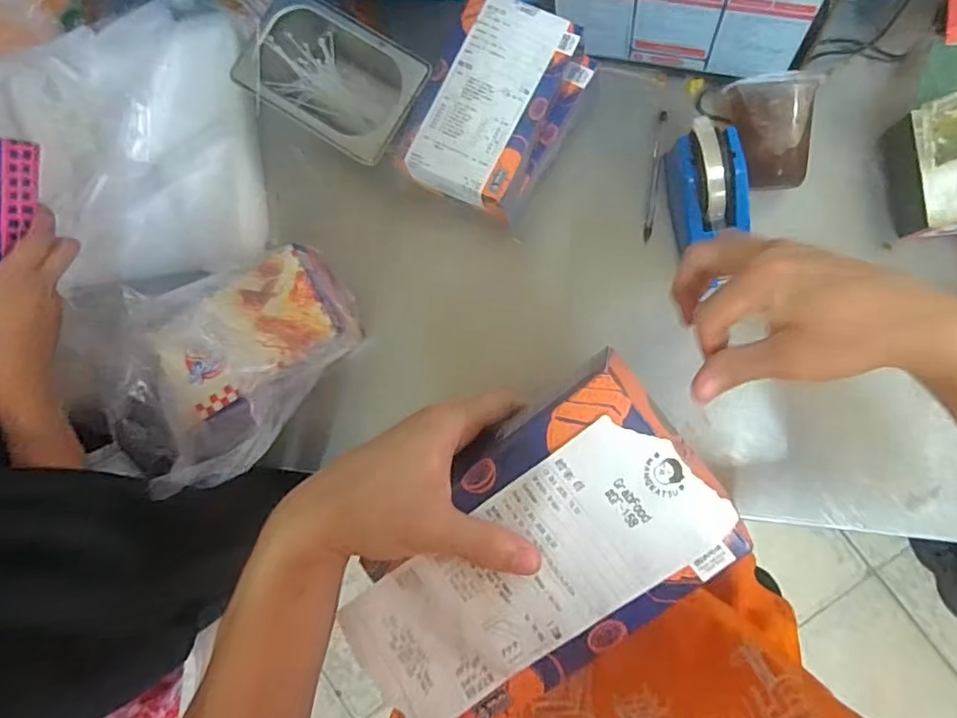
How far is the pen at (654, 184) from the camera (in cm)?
59.7
